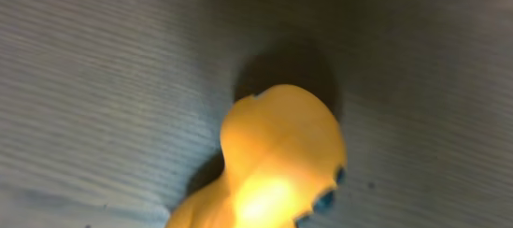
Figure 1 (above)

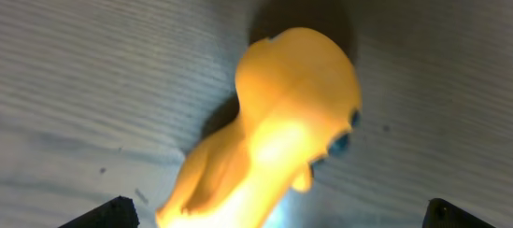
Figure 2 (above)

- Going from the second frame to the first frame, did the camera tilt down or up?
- up
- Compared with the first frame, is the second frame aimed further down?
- yes
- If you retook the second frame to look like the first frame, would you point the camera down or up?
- up
